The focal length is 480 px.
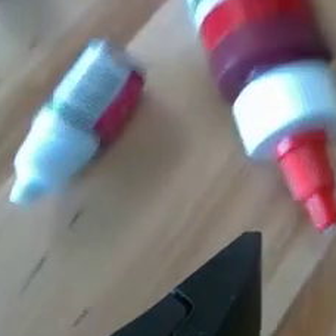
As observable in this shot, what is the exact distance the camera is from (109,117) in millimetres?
148

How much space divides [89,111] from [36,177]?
0.02 meters

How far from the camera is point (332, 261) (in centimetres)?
13.3

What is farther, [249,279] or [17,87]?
[17,87]

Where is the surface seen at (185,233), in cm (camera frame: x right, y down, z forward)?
(0.5, 1.9, 14.3)

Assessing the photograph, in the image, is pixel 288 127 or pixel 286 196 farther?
pixel 286 196

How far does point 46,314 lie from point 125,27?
9.2 centimetres

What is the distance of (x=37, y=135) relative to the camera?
143 millimetres

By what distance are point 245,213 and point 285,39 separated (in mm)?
52

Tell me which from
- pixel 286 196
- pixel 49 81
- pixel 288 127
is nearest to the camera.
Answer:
pixel 288 127

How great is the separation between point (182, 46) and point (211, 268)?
0.315 ft

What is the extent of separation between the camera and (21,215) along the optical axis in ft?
0.50

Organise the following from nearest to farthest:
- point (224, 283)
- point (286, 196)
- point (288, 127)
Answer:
point (224, 283) < point (288, 127) < point (286, 196)

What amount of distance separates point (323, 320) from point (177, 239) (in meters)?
0.05

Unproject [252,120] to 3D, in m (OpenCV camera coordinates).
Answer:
(0.023, -0.013, 0.126)

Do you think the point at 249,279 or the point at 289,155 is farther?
the point at 289,155

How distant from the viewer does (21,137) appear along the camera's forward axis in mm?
160

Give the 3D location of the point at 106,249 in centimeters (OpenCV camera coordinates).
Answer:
(-1.7, 2.4, 14.5)

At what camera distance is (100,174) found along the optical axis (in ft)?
0.50

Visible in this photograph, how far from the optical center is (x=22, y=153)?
14.3 centimetres

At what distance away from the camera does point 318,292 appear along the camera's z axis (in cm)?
13.1

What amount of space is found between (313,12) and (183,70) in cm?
4.8

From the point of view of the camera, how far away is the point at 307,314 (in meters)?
0.13
